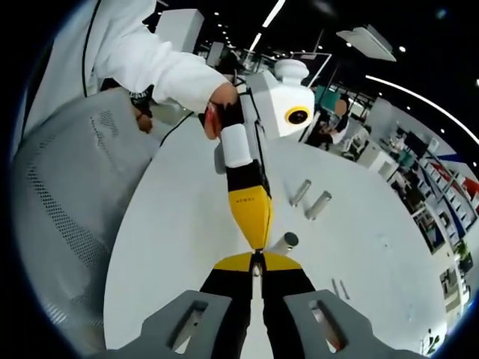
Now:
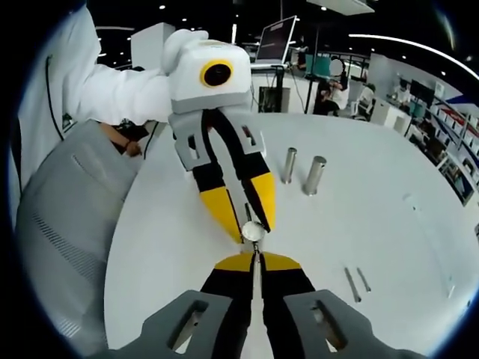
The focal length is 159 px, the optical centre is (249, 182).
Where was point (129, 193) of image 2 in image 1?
[144, 178]
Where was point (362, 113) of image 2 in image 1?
[352, 151]
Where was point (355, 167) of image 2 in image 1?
[345, 203]
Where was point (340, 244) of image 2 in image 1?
[329, 261]
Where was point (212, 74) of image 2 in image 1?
[295, 115]
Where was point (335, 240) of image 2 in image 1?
[326, 258]
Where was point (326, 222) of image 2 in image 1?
[321, 243]
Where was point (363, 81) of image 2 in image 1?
[361, 121]
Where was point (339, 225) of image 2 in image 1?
[329, 247]
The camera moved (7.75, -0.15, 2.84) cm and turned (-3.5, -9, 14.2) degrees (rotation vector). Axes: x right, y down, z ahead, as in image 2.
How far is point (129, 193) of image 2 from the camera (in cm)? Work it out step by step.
In image 1: (144, 178)
Lens distortion: too large to triangulate
Depth by eye ≈ 23.5 cm
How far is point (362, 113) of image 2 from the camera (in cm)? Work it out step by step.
In image 1: (352, 151)
Lens distortion: too large to triangulate
Depth by eye ≈ 236.1 cm
